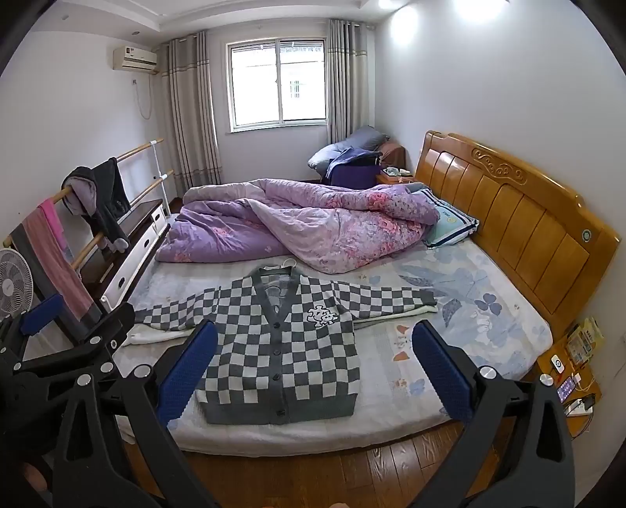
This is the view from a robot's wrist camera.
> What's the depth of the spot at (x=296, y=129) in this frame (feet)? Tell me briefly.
Roughly 10.0 feet from the viewpoint.
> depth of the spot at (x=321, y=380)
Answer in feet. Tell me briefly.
2.2 feet.
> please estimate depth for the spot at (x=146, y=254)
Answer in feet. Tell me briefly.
Around 6.4 feet.
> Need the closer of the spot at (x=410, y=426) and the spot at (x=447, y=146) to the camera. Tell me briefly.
The nearer one is the spot at (x=410, y=426).
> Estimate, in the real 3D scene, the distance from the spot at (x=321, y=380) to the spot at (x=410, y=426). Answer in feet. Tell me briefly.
It's about 1.1 feet.
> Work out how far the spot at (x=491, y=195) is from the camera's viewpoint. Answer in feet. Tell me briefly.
3.6 feet, roughly.
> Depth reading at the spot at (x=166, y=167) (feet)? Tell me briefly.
The camera is 9.3 feet from the spot at (x=166, y=167).
